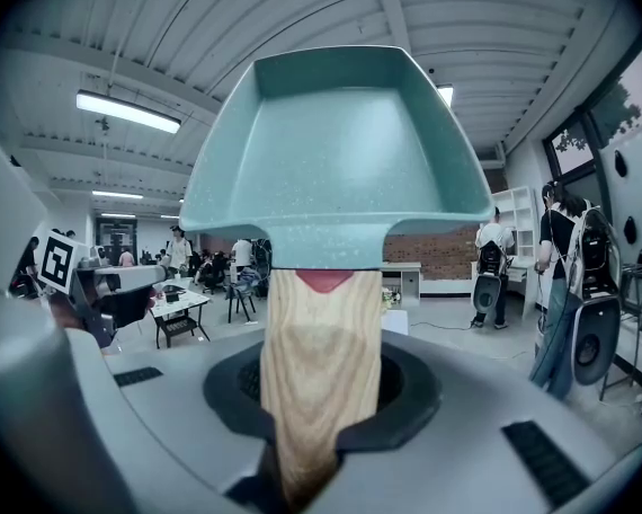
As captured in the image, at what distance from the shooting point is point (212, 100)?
137.8 cm

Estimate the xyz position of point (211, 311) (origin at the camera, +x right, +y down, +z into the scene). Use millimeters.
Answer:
(-2239, 1147, 3137)

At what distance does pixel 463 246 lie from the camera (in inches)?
110.61

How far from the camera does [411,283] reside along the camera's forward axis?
10.765ft

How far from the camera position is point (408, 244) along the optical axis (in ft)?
11.002

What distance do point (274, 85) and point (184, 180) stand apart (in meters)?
5.041

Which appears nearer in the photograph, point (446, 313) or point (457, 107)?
point (457, 107)

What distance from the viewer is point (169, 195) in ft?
13.469

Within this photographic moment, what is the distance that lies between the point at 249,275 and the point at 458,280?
3.987 metres

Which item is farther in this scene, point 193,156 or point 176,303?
point 193,156

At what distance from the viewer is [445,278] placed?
120.14 inches

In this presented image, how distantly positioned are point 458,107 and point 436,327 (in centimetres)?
306.5

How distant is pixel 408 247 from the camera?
11.028 ft

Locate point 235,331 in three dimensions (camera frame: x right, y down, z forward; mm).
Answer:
(-1290, 1155, 2387)

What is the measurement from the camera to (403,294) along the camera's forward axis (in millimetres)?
3294

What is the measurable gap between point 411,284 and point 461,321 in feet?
4.275

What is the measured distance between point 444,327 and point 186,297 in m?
3.453

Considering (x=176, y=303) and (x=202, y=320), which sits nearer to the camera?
(x=176, y=303)

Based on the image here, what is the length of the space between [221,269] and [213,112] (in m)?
4.261

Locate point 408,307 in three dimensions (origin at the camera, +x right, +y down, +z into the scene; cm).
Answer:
(161.1, 95.6, 293.4)

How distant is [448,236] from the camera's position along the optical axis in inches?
115.33
